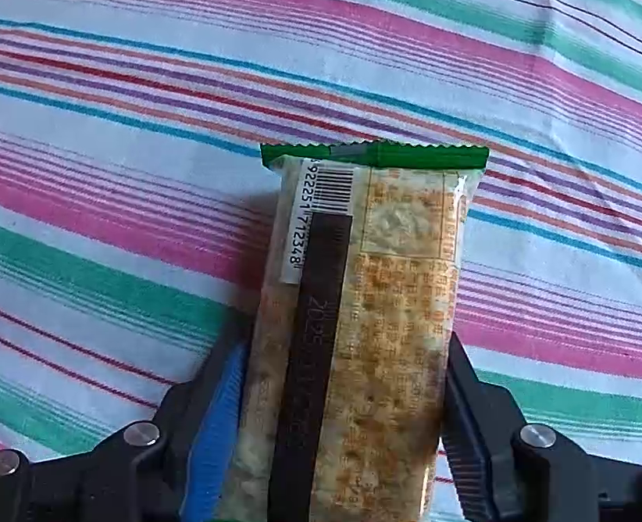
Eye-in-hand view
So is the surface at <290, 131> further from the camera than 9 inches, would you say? No
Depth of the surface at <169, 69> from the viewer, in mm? About 146 millimetres
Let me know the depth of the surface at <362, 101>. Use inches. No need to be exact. About 6 inches
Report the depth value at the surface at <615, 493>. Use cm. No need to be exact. About 7 centimetres
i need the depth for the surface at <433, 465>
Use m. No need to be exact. About 0.10 metres
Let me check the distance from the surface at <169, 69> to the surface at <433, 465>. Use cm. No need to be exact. About 14 centimetres
